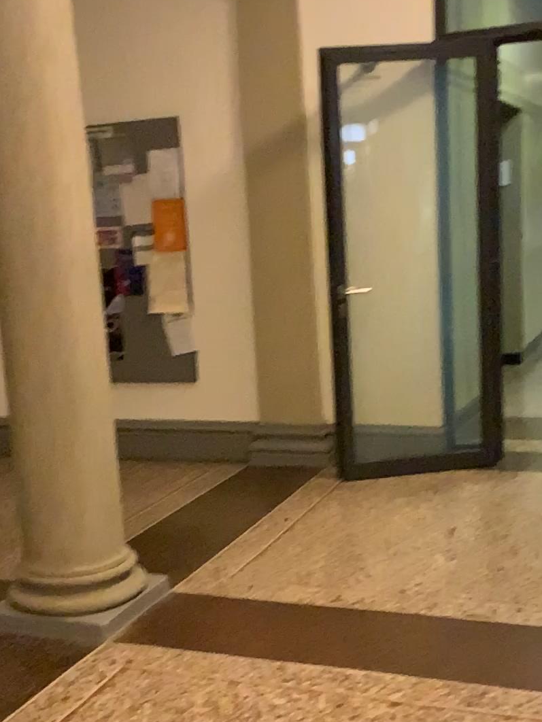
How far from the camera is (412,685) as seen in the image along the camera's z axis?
3395 millimetres

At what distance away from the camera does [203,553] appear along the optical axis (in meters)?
4.74

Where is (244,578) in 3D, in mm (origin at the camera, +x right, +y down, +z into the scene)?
(-110, 893, 4392)

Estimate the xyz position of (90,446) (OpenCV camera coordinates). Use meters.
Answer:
(-0.67, 0.32, 4.03)

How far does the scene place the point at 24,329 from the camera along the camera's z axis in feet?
12.8

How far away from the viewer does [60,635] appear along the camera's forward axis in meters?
3.88

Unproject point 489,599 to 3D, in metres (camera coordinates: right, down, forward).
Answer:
(0.83, 0.91, 4.10)

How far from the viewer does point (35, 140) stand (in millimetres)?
3780

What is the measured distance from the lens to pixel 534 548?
4634mm

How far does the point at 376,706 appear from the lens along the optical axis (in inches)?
129

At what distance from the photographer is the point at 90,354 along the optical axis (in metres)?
3.98

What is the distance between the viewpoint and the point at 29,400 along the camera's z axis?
3.91 metres
